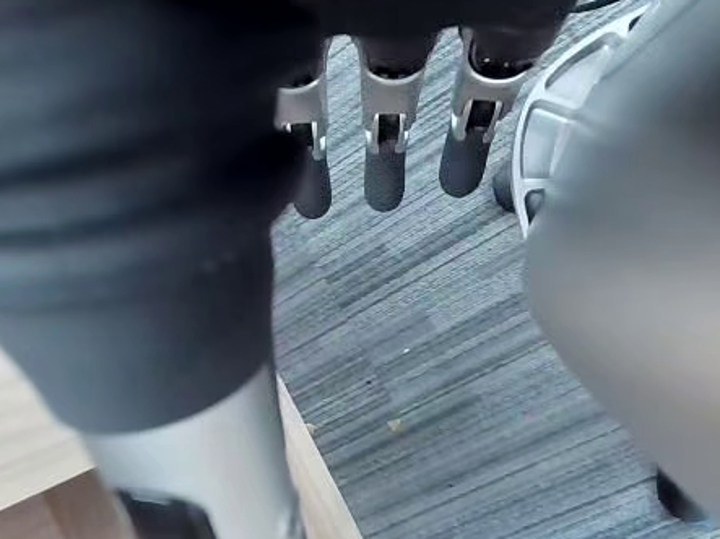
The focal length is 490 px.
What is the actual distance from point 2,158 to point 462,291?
54.8 centimetres

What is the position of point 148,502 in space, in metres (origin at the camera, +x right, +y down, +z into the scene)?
(-0.030, 0.033, 0.065)

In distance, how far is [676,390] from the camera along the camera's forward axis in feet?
0.41

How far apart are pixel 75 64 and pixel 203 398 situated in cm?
3.9

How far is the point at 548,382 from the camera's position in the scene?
546 mm

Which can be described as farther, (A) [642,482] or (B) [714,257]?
(A) [642,482]

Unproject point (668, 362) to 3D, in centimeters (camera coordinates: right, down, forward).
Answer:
(7.6, 2.3, 12.4)

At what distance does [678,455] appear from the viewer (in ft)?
0.42

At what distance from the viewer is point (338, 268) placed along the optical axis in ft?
1.97

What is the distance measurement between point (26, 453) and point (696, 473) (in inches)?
11.56

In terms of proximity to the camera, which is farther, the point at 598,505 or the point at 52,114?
the point at 598,505

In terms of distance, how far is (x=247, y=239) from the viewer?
6.0cm

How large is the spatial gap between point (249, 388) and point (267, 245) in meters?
0.02

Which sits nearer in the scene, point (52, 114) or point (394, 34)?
point (52, 114)

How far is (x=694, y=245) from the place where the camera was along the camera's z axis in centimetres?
11.7

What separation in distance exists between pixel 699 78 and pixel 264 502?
13.8 centimetres

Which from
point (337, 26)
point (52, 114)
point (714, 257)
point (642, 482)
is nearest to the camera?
point (52, 114)

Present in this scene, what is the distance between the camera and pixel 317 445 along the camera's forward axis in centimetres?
59.8

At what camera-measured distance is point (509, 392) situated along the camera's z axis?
554 mm

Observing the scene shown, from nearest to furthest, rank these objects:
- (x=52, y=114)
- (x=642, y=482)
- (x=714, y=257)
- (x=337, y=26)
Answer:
1. (x=52, y=114)
2. (x=337, y=26)
3. (x=714, y=257)
4. (x=642, y=482)

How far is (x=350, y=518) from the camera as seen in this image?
1.887ft

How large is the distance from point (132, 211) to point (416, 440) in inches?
22.53

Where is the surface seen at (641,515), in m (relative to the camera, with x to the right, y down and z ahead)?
(0.301, 0.265, 0.522)
